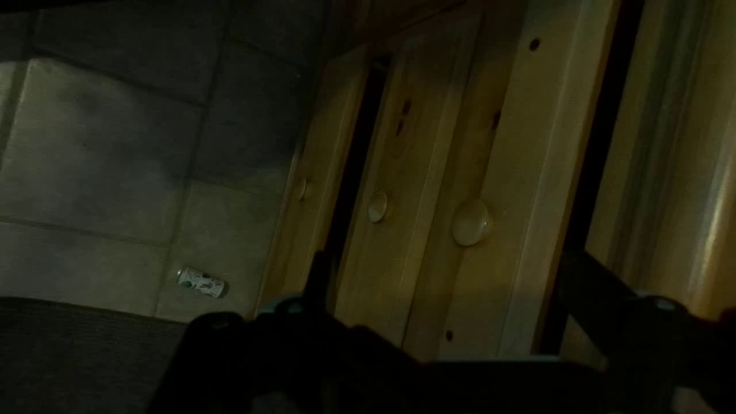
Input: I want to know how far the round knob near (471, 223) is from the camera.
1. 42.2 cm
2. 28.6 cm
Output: 1
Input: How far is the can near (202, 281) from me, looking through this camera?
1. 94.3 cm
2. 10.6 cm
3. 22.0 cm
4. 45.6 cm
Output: 1
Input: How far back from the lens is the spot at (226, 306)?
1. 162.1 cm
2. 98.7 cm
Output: 2
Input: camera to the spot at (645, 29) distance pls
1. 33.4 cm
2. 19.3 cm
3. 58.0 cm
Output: 1
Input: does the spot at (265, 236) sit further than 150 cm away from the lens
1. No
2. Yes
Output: 1
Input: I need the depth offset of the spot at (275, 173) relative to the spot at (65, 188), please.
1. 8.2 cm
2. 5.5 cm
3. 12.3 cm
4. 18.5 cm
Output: 4
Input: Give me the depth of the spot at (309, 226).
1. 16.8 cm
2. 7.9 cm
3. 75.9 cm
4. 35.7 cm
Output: 3
